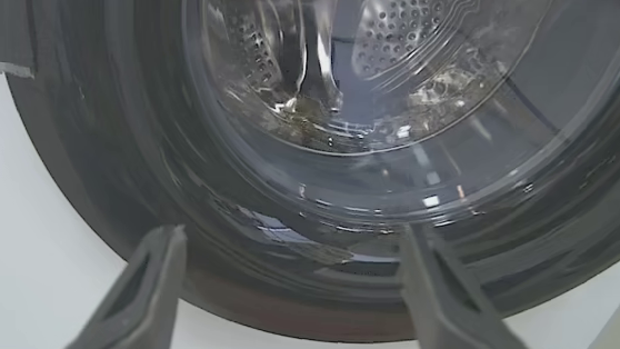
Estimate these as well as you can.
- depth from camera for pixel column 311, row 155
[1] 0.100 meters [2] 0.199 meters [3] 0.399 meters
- 3
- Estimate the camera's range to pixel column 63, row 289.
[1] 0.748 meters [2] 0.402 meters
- 2
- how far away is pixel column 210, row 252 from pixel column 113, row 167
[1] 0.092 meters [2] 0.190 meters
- 1
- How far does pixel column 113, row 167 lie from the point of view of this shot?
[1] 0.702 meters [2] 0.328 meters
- 2
